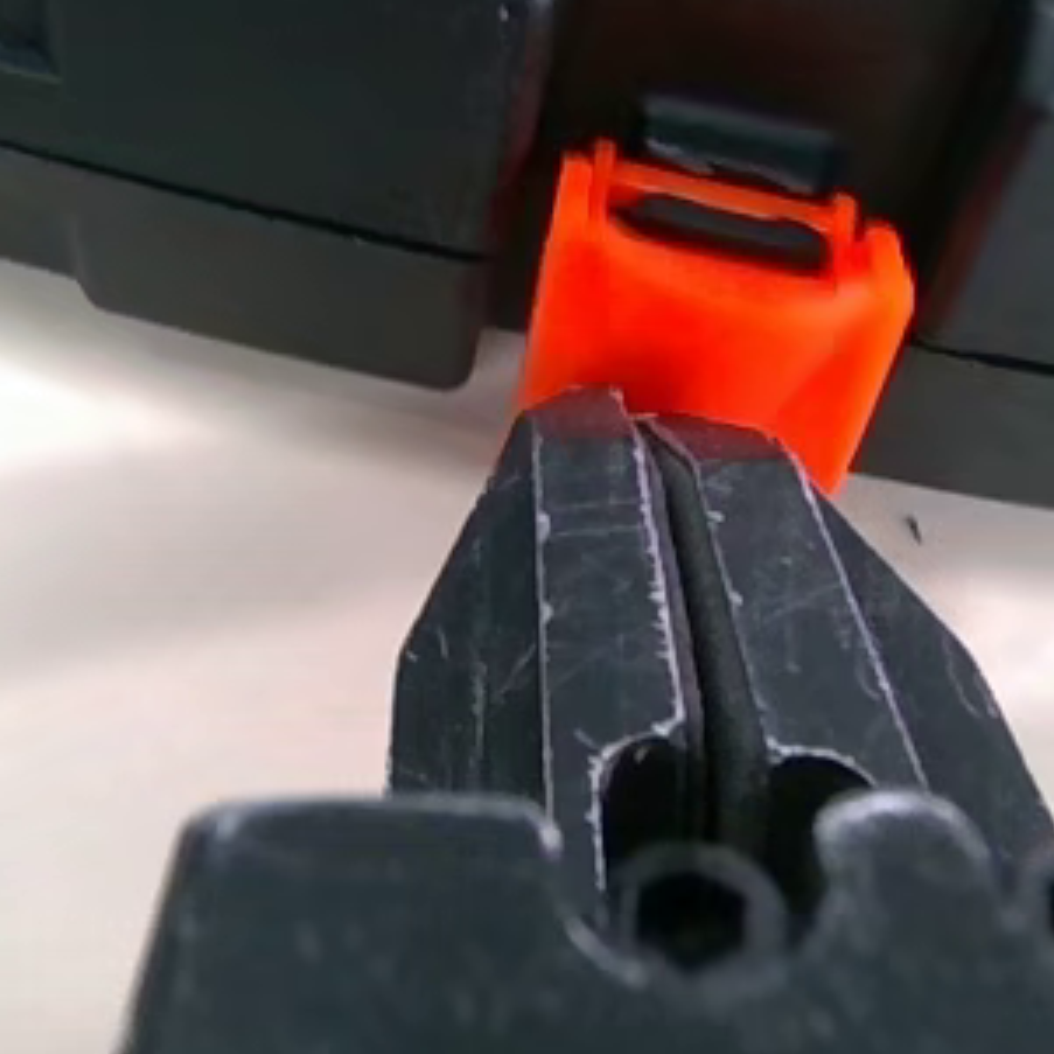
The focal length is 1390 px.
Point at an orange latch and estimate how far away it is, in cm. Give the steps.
Position in the image: (712, 292)
Edge pixels: (538, 267), (895, 356)
Size in the image = √((895 - 538)² + (356 - 267)²) = 368 px
Physical size ≈ 2.7 cm
Depth = focal length · physical size / size in the image = 1390 · 2.7 / 368 = 10.2 cm
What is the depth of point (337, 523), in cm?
13.5
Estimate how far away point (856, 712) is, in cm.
6.2
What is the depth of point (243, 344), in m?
0.139
